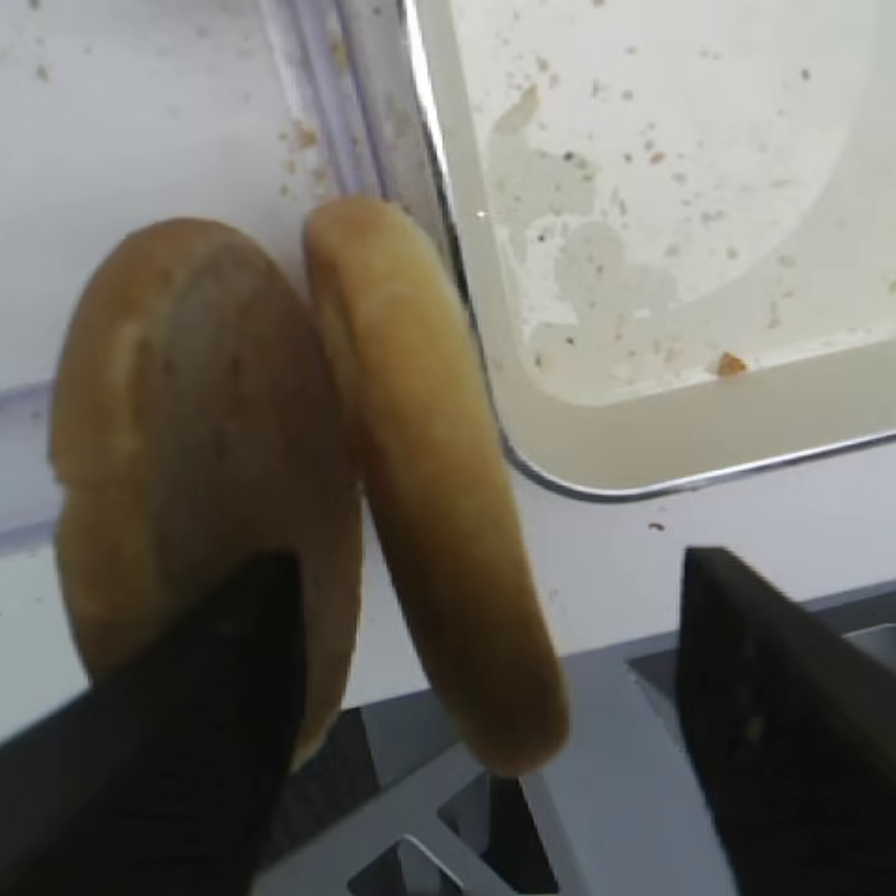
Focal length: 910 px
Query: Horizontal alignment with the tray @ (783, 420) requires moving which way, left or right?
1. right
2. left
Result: 1.
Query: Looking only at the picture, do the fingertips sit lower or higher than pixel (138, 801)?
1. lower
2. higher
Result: 2.
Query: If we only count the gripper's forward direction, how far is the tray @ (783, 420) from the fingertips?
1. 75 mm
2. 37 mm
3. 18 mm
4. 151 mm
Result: 1.
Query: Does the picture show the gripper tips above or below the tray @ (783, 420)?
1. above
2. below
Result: 2.
